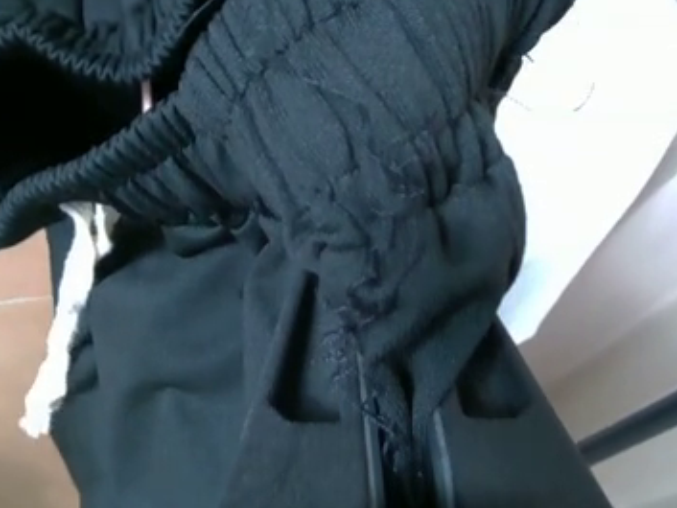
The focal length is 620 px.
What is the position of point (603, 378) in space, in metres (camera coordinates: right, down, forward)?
(0.382, 0.179, 0.900)

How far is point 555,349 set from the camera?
37.99 inches

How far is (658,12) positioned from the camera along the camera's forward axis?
0.464 meters

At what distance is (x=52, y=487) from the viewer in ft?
3.478

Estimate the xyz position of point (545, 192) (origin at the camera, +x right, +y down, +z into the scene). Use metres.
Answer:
(0.193, -0.058, 0.581)

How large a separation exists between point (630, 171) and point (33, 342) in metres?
1.085

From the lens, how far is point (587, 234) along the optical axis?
1.955 feet

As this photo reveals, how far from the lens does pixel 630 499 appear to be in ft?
2.984

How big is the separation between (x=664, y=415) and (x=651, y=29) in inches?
11.27

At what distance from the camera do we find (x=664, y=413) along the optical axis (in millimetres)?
385

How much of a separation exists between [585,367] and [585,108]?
1.783 feet

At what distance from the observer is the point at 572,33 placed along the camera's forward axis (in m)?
0.501

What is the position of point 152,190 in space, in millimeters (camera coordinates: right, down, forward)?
(-42, -15, 142)

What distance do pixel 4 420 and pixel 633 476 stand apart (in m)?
1.026

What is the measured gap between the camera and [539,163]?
0.564 meters

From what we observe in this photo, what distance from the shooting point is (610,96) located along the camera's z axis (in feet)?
1.675

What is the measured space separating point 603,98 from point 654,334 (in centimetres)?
44.3

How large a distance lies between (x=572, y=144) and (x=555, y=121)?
0.089 feet
